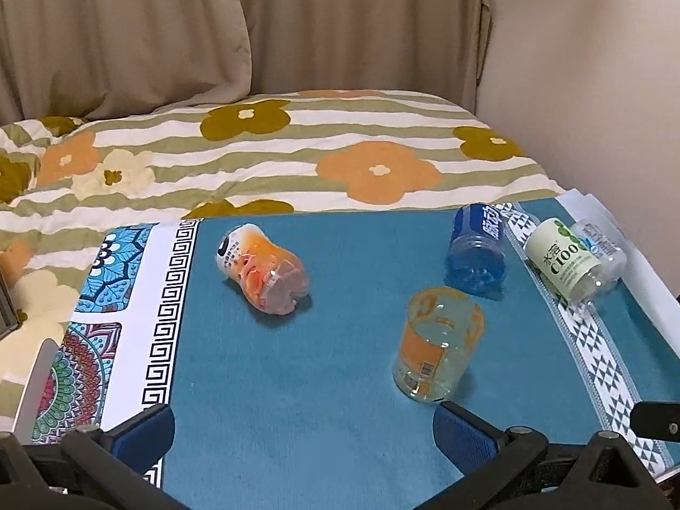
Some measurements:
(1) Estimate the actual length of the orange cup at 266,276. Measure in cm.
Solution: 9.6 cm
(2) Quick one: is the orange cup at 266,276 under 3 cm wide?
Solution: no
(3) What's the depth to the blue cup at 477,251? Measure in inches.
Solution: 14.4 in
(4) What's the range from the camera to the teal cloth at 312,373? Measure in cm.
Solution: 34.5 cm
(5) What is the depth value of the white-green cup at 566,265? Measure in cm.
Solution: 36.1 cm
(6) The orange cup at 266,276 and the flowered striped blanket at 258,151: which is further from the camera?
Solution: the flowered striped blanket
